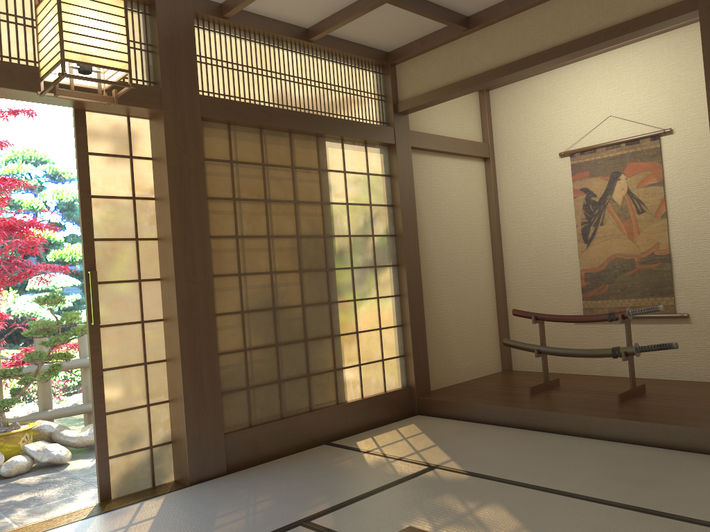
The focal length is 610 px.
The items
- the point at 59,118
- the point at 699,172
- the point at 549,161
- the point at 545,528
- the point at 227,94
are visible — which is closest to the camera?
the point at 545,528

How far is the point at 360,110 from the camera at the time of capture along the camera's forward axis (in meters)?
4.95

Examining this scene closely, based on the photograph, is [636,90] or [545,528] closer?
[545,528]

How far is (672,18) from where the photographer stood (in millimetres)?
3532

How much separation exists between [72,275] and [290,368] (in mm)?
6307

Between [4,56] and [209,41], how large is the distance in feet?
4.16

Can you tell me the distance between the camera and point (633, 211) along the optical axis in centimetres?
509

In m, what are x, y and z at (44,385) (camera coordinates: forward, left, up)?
(5.66, 2.86, -1.10)

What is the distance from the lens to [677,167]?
4.85 metres

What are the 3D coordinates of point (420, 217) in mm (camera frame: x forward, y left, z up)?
(5336, -569, 424)

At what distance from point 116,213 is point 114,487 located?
5.19ft

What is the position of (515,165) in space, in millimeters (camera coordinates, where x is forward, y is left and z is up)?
(5895, -1539, 961)

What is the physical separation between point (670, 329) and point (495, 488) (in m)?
2.61

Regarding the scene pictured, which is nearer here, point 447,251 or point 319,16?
point 319,16

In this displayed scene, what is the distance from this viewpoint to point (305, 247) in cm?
446

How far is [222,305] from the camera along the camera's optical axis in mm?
3957

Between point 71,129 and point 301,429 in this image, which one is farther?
point 71,129

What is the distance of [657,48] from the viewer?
4.92 meters

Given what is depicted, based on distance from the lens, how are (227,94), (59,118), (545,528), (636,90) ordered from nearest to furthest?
(545,528)
(227,94)
(636,90)
(59,118)

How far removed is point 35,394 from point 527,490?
801 cm

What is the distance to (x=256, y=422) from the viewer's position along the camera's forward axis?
4.07 metres

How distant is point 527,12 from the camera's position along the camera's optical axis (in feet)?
13.9

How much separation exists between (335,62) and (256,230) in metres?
1.57
